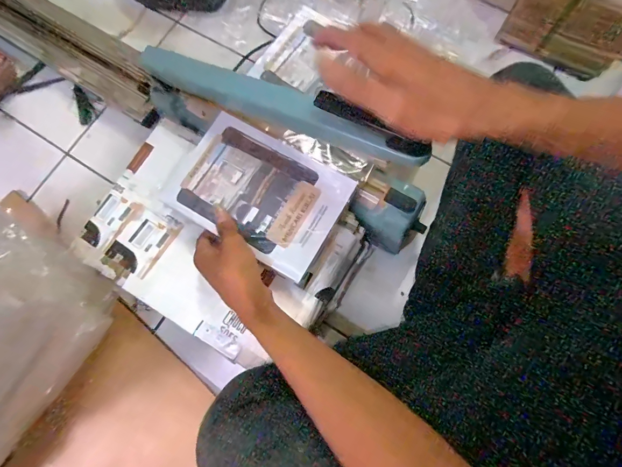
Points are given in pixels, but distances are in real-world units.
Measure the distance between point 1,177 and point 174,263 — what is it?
367 mm

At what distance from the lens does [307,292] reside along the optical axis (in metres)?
0.430

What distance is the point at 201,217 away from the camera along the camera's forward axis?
42.2 centimetres

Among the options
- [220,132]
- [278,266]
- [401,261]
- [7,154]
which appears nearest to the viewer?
[278,266]

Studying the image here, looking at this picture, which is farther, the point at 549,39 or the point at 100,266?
the point at 549,39

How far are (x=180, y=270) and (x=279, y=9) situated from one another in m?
0.462

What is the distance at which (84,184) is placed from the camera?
1.868 feet

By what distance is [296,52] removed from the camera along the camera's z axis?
479 mm

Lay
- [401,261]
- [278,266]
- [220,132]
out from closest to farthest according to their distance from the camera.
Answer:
[278,266] → [220,132] → [401,261]

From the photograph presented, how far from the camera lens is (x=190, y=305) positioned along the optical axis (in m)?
0.435

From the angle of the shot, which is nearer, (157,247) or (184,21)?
(157,247)

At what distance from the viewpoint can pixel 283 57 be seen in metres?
0.477

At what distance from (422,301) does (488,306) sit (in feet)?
0.246

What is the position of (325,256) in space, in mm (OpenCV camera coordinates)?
(18, 29, 441)

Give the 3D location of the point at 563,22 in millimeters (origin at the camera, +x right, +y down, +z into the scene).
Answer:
(365, -305, 514)

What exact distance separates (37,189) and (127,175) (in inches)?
8.01

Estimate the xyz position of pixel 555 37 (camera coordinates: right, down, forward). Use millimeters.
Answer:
(368, -295, 536)

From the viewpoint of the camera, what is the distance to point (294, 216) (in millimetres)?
419

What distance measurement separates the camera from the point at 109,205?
1.539 feet

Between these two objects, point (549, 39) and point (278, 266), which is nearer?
point (278, 266)

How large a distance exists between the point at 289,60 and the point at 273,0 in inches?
8.23

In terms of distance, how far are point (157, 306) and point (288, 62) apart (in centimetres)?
35.8

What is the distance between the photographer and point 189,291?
17.26 inches
